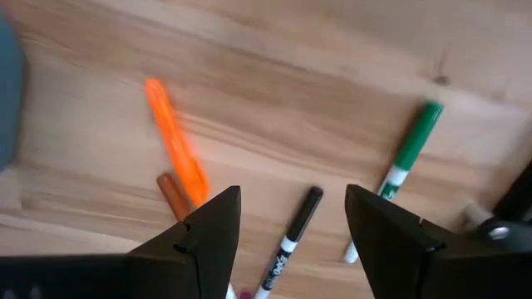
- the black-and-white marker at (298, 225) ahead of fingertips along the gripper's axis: 74 millimeters
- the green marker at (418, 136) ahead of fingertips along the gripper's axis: 69 millimeters
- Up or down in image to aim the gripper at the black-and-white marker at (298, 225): down
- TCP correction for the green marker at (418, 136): right by 84 millimeters, up by 3 millimeters
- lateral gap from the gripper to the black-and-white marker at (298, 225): right by 9 millimeters
